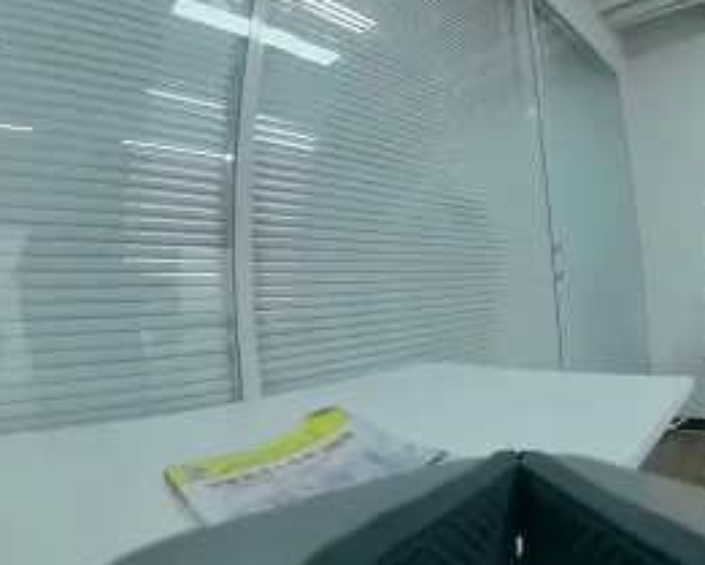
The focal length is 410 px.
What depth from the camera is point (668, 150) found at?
146.3cm

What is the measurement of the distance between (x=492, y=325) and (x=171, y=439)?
762 mm

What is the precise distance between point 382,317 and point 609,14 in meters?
1.908

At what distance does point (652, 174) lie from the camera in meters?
1.537

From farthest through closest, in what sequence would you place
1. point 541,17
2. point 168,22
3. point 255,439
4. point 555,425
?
1. point 541,17
2. point 168,22
3. point 255,439
4. point 555,425

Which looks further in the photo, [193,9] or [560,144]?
[560,144]

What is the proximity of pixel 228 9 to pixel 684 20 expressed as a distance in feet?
6.970

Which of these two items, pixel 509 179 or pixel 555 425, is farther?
pixel 509 179

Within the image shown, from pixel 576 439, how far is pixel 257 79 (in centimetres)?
74.0

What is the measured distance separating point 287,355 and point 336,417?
32.9cm

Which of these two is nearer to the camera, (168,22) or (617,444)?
(617,444)

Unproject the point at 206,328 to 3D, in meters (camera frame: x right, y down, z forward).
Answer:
(-0.230, 0.072, 0.673)

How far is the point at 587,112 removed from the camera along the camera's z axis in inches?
53.34

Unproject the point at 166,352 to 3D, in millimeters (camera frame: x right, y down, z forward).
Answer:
(-283, 105, 639)

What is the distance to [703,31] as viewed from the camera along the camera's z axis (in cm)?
125.2

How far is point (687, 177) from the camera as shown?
140.1 cm

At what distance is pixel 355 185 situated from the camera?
81.3 centimetres

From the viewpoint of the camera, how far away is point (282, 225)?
73.6 cm

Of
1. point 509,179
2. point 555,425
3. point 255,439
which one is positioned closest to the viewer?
point 555,425

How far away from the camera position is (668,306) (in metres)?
1.522

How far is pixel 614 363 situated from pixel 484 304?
843 mm

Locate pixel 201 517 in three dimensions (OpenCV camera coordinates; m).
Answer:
(-0.120, 0.170, 0.296)

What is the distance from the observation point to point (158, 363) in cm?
63.3
